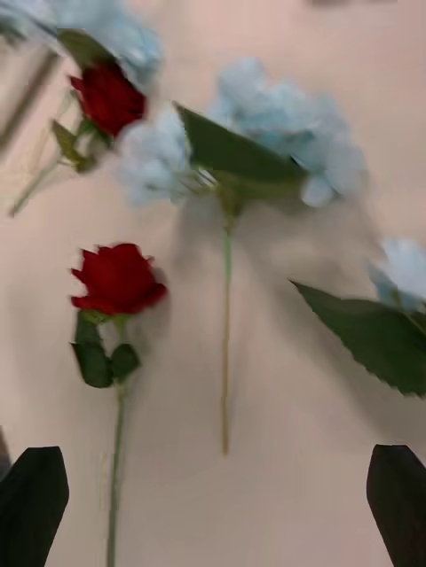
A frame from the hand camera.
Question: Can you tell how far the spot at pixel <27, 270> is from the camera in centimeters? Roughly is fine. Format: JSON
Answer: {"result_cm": 46}

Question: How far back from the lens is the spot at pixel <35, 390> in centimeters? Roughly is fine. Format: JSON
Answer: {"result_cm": 40}

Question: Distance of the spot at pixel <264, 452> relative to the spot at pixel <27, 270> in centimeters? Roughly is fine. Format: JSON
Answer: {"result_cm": 38}

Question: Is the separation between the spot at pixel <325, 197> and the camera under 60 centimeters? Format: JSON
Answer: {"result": true}

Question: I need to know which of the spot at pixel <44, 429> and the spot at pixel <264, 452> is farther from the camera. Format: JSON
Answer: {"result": "spot at pixel <44, 429>"}

